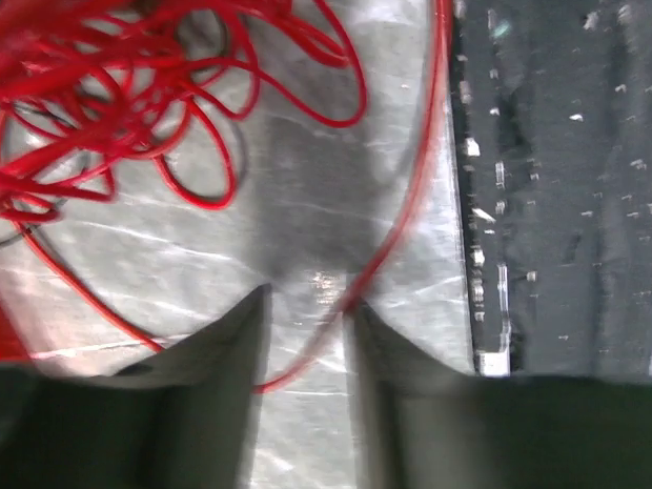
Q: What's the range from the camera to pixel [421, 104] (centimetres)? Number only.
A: 12.2
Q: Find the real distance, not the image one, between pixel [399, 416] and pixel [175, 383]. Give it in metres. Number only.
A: 0.036
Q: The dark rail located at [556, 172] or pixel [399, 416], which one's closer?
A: pixel [399, 416]
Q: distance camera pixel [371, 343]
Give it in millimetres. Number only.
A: 93
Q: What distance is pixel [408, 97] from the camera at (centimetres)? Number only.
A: 12.1
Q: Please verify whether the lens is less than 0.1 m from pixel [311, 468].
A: No.
